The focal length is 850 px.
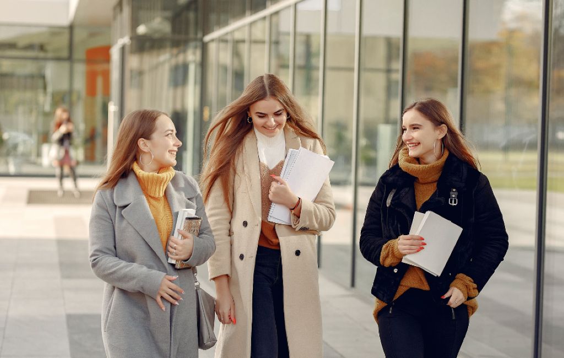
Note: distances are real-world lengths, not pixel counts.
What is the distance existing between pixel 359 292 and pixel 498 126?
3.39 m

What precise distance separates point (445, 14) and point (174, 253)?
4.45m

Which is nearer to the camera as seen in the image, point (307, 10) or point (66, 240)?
point (307, 10)

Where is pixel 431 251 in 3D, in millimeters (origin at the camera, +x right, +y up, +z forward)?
(598, -292, 3414)

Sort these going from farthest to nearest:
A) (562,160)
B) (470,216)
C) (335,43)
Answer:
(335,43)
(562,160)
(470,216)

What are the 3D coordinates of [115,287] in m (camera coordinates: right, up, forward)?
(-0.68, -0.45, 3.52)

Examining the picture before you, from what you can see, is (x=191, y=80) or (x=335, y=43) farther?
(x=191, y=80)

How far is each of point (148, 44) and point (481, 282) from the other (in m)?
16.1

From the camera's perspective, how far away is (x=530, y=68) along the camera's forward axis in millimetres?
5750

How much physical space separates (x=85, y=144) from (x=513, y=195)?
2329 centimetres

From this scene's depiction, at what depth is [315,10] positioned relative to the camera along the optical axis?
1053 cm

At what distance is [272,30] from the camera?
12.6 meters

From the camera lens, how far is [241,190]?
381 cm

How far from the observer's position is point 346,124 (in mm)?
9688

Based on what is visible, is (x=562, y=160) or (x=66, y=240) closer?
(x=562, y=160)

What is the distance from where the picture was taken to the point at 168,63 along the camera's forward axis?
61.4 ft

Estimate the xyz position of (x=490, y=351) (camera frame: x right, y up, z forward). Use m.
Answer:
(1.53, -1.26, 6.25)

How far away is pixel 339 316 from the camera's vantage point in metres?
7.82

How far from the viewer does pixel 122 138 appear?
3635 mm

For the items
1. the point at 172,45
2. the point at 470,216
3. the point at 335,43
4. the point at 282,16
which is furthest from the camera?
the point at 172,45

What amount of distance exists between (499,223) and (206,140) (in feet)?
4.67

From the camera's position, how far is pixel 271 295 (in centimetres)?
376

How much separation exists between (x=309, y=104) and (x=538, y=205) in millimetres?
5412
